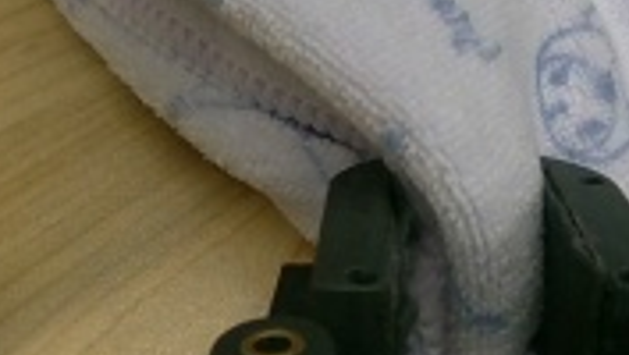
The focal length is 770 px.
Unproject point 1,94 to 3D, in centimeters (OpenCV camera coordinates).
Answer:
(-4.9, -1.3, 12.6)

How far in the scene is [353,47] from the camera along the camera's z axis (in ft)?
0.268

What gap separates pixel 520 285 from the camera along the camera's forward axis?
0.082 meters

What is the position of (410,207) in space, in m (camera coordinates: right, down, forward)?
(0.011, 0.003, 0.085)

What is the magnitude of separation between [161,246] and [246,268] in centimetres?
1.3

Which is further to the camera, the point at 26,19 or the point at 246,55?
the point at 26,19

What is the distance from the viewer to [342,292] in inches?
2.79

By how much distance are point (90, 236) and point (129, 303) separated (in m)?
0.012

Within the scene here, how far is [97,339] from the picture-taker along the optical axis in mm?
110

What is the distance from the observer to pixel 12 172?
0.394 ft

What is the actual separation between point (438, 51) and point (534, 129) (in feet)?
0.050

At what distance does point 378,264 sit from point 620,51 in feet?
0.160

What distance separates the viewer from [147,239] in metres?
0.118

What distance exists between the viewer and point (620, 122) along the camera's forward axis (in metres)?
0.093

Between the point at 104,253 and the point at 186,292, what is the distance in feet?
0.044

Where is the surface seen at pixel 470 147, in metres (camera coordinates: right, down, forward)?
(0.017, -0.003, 0.081)

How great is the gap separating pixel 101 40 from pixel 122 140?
0.052ft

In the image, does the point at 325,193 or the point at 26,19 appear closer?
the point at 325,193

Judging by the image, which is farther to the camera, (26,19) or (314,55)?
(26,19)

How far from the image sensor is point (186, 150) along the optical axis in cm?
12.6

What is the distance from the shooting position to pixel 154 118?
0.419 feet
